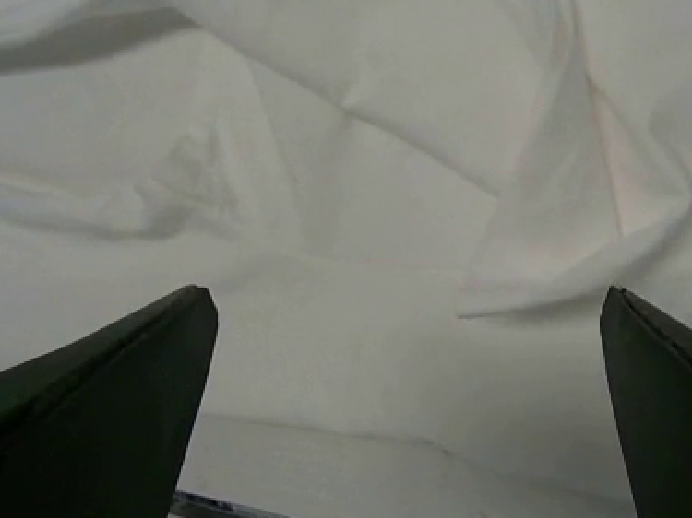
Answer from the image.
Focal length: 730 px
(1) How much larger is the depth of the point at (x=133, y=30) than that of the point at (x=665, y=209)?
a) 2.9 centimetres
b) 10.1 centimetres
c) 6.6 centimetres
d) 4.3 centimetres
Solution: b
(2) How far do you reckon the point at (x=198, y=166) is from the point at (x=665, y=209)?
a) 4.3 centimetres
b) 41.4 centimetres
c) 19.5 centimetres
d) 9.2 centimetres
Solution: c
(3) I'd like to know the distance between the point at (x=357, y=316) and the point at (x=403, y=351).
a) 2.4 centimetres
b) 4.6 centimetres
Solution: a
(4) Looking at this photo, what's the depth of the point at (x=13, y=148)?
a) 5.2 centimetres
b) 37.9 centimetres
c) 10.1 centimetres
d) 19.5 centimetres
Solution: b
